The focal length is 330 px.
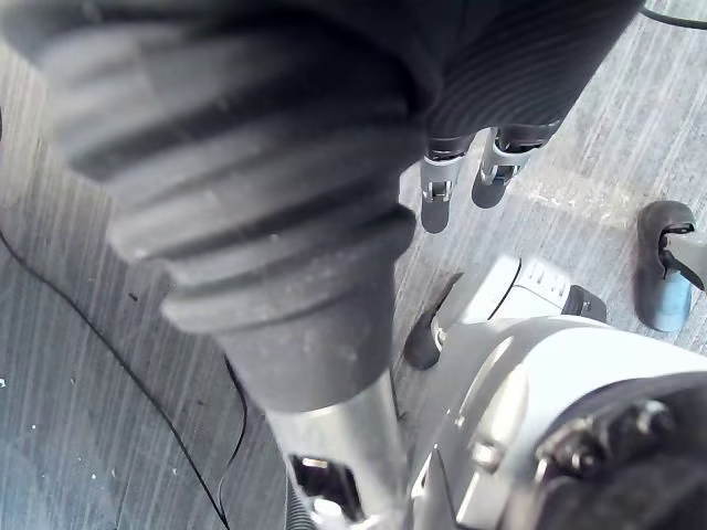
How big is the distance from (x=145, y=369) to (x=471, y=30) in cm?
84.2

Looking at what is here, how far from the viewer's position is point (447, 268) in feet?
2.061

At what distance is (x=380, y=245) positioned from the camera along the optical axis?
0.060 metres

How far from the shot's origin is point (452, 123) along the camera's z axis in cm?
10.3

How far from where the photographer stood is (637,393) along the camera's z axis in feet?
0.318

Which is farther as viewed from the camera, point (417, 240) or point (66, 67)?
point (417, 240)

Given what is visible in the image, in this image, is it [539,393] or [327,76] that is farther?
[539,393]

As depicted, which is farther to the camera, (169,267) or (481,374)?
(481,374)

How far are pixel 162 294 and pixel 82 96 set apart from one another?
2.414 ft

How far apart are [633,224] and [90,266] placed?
1.053 m

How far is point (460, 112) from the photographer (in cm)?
9.7

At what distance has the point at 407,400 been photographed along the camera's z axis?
2.237ft

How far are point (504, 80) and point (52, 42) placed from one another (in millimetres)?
92

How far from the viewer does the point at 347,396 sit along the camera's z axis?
6.6 cm

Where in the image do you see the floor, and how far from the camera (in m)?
[99,364], 0.749 m

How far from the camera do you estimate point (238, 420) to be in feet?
2.307

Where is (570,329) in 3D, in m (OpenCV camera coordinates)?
(0.091, 0.021, 0.135)

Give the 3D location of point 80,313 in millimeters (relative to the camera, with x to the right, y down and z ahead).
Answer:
(-586, 76, 739)
